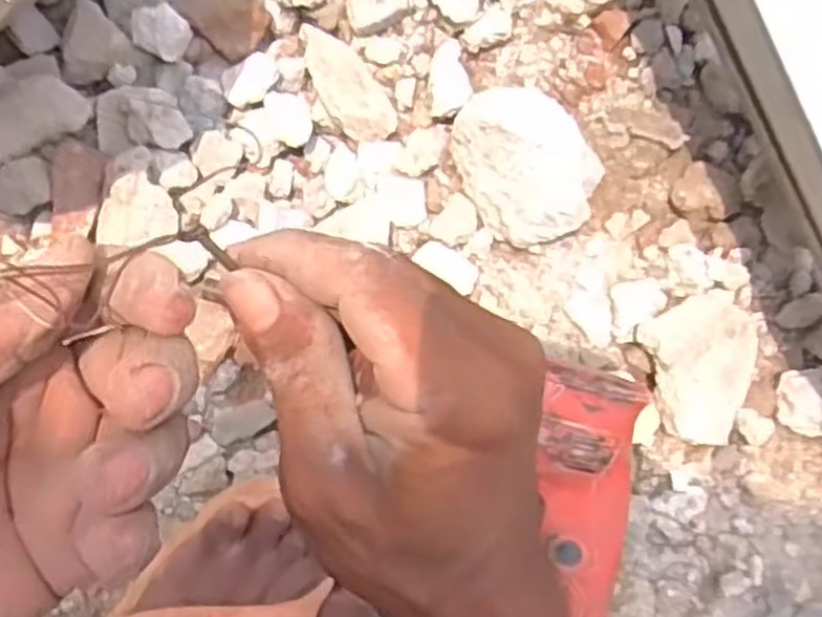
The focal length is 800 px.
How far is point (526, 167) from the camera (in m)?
0.44
